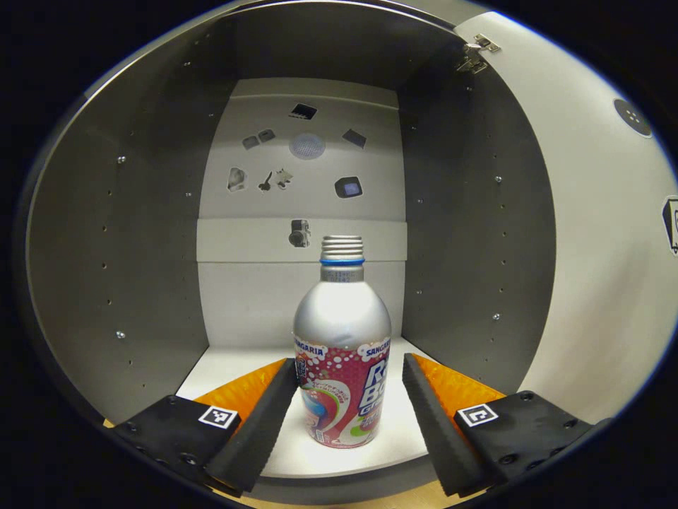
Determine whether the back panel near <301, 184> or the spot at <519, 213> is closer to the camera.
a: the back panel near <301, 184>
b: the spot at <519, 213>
b

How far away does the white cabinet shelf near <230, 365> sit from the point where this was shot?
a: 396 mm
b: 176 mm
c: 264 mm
c

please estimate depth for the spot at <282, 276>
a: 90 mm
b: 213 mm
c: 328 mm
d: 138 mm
c

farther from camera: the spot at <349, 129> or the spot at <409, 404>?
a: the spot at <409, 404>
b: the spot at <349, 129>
b

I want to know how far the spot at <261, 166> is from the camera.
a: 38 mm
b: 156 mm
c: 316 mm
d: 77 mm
c

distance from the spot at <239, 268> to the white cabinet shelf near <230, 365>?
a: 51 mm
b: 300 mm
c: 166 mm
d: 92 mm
c

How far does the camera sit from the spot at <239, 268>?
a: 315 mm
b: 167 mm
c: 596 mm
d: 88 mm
a

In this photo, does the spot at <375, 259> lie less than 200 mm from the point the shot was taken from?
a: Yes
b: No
b

